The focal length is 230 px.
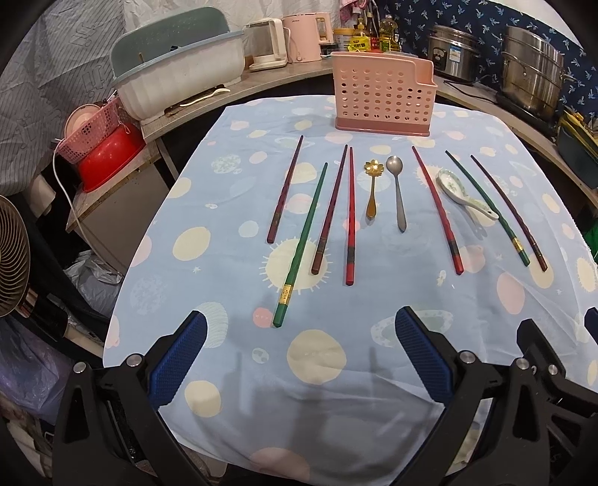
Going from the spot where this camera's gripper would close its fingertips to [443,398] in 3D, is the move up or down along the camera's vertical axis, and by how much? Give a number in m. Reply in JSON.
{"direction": "down", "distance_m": 0.021}

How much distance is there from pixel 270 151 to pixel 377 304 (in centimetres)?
29.4

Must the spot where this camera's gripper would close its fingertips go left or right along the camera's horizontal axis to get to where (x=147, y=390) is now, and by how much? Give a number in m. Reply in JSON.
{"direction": "left", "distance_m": 0.051}

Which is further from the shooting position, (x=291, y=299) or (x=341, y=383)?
(x=291, y=299)

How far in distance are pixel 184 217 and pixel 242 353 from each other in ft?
0.677

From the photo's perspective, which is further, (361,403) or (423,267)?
(423,267)

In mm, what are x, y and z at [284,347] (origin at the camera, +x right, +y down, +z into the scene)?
(-12, 88, 179)

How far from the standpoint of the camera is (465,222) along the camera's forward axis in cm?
23.0

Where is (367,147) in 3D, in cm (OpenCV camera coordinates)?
(11.3, -15.6, 34.3)

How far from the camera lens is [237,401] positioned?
150 mm

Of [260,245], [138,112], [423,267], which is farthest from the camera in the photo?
[138,112]

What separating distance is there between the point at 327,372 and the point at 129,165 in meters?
0.707

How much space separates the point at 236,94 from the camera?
1.599 ft

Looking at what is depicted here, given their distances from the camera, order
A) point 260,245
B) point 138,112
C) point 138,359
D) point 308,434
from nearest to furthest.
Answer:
point 138,359
point 308,434
point 260,245
point 138,112

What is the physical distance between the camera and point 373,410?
0.444ft

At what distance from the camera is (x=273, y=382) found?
0.525 feet

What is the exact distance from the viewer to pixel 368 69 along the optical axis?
0.917 feet

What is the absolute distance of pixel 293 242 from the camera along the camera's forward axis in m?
0.248

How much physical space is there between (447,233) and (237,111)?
0.516 m

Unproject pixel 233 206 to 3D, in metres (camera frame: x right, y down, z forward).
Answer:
(-0.088, -0.048, 0.295)

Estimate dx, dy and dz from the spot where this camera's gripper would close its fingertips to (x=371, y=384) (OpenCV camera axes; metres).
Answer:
(0.057, 0.077, 0.019)

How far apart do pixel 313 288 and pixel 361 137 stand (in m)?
0.294

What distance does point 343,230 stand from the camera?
0.250 meters

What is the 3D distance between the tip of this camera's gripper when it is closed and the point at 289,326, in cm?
7.1

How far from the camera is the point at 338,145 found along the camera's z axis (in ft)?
1.161

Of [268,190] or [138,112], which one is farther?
[138,112]

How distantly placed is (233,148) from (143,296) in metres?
0.294
